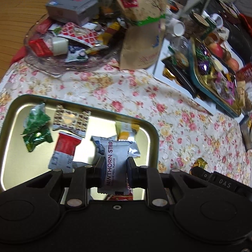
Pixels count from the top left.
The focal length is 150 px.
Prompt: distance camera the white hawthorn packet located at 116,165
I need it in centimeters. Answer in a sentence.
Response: That's 14.4 centimeters.

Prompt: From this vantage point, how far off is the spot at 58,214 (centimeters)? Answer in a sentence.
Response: It's 4.7 centimeters away.

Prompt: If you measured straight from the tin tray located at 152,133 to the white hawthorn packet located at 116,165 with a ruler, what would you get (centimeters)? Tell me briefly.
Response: About 17.2 centimeters apart.

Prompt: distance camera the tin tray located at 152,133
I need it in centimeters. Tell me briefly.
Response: Roughly 30.1 centimeters.

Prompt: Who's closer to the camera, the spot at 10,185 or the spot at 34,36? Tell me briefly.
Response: Closer: the spot at 10,185

